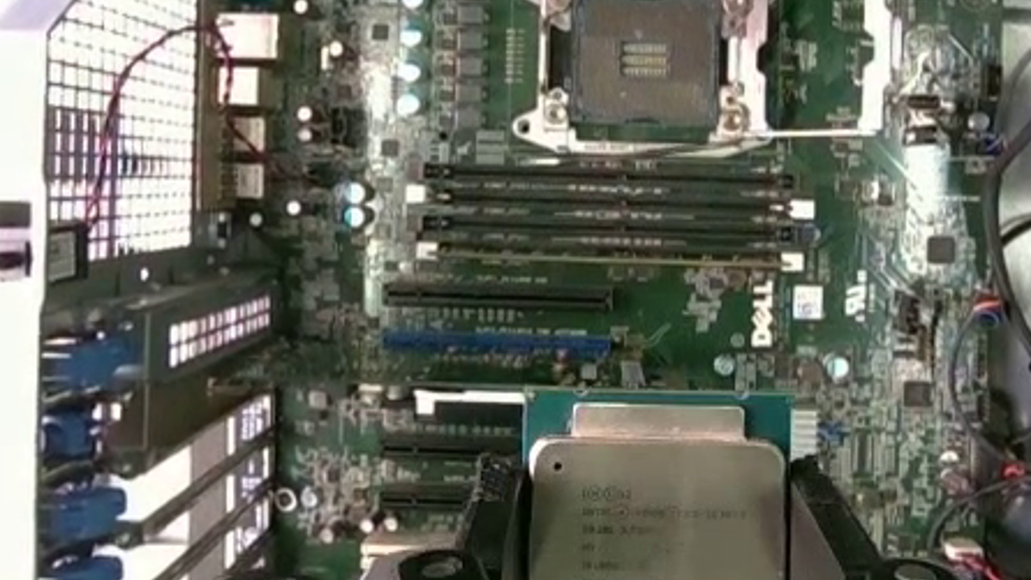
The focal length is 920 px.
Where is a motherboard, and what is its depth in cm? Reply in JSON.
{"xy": [618, 112], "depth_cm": 36.6}
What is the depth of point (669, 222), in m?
0.366
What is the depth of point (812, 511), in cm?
13.3
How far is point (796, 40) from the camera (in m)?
0.369
